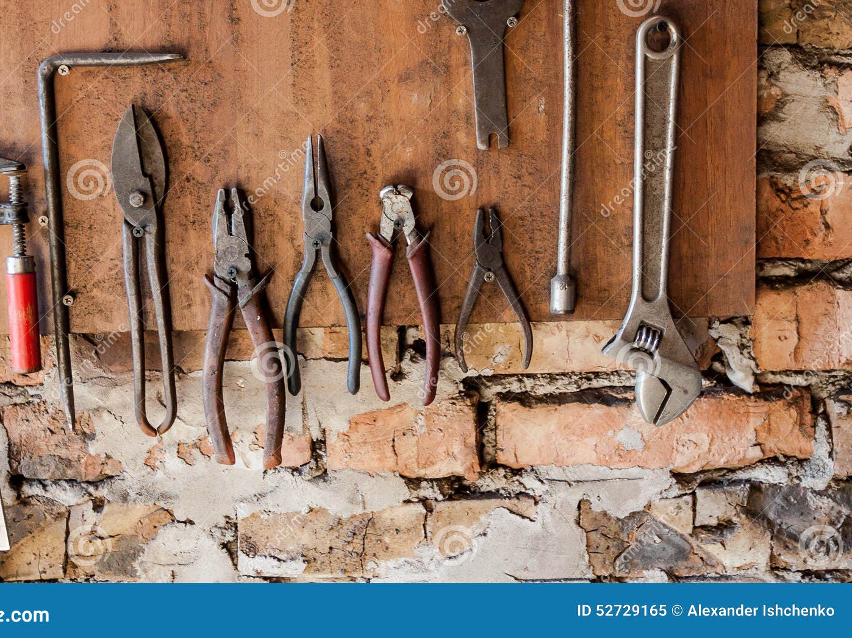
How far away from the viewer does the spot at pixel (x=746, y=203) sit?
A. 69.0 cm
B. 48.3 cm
A
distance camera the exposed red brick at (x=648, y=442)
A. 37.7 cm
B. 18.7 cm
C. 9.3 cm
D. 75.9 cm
D
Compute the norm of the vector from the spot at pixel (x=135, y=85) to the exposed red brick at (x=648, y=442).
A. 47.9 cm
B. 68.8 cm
A
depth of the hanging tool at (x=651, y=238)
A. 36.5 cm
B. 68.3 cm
B
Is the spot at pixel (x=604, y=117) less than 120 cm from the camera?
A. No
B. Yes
B
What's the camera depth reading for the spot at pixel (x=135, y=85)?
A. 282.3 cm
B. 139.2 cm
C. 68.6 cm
C
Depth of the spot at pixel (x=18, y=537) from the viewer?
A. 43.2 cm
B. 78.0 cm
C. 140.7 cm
B
